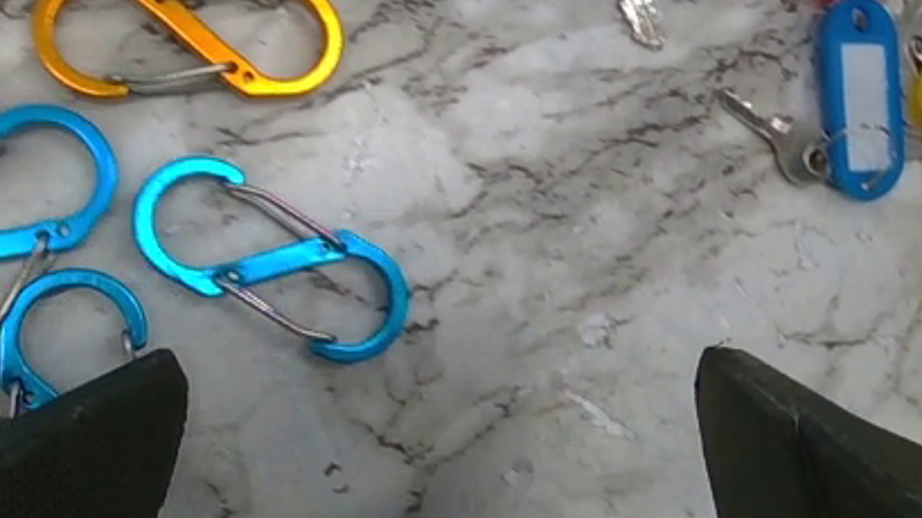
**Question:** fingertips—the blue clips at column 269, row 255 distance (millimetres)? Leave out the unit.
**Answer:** 36

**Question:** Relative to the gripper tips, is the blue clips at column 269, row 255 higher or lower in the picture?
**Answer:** higher

